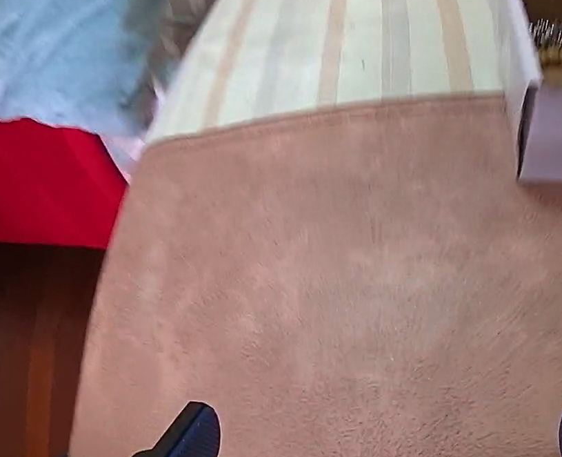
Does the spot at pixel (x=91, y=213) fall at a range of less than 50 in from the camera?
Options: Yes | No
Answer:
Yes
Figure out the depth difference between the spot at pixel (x=250, y=138) and the closer spot at pixel (x=534, y=170)
Options: 3.5 in | 6.0 in
Answer:
3.5 in
Estimate the camera's range to the spot at pixel (x=432, y=67).
Options: 26.9 in | 15.6 in | 5.3 in | 9.1 in
Answer:
9.1 in
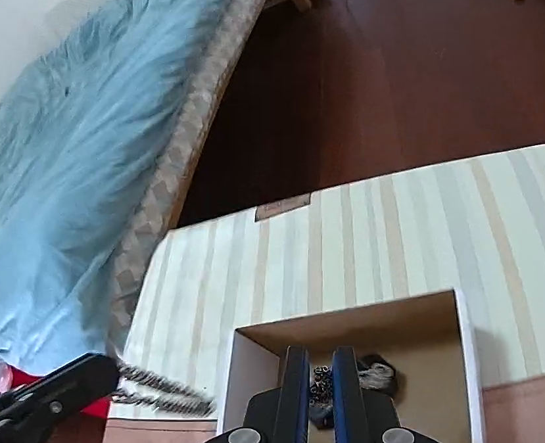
Does the spot at pixel (x=169, y=193) fall at a range of less than 50 in from the camera?
Options: No | Yes
Answer:
Yes
Figure out the depth difference between the spot at pixel (x=336, y=123) and the closer spot at pixel (x=132, y=327)
Options: 124.1 in | 247.1 in | 62.4 in | 31.3 in
Answer:
31.3 in
Estimate the camera's range to the spot at pixel (x=96, y=68).
Options: 87.8 in | 57.6 in
Answer:
57.6 in
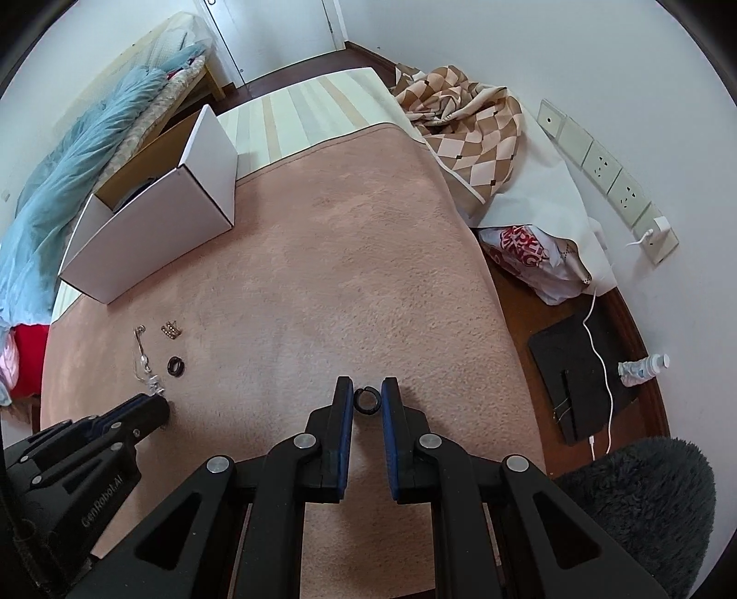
Does the spot at pixel (x=357, y=303) fall at a range of less than 10 in from the camera?
Options: No | Yes
Answer:
Yes
Figure out the depth difference between the spot at pixel (x=136, y=369) and the closer spot at pixel (x=168, y=178)
Options: 2.0 in | 1.2 in
Answer:
1.2 in
Estimate the camera's range to the spot at pixel (x=302, y=377).
Options: 8.4 in | 5.6 in
Answer:
5.6 in
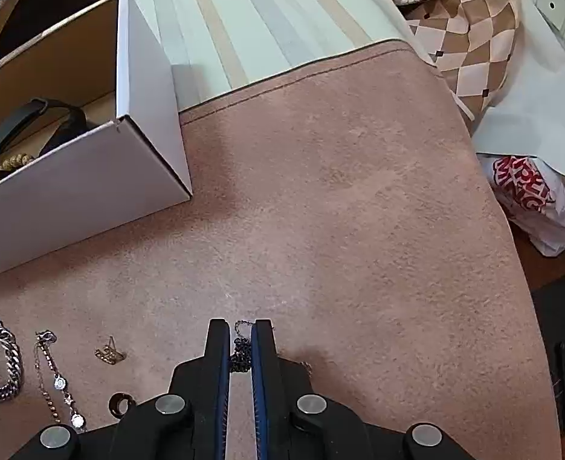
Does the spot at pixel (x=518, y=152) fall at a range of less than 8.7 in from the camera?
Options: Yes | No
Answer:
No
Figure out the depth difference between the spot at pixel (x=180, y=182) and the closer spot at pixel (x=400, y=399)
Options: 2.9 in | 0.8 in | 1.5 in | 0.4 in
Answer:
1.5 in
Estimate the camera's range to the spot at pixel (x=527, y=174).
Options: 24.9 in | 17.0 in
Answer:
17.0 in
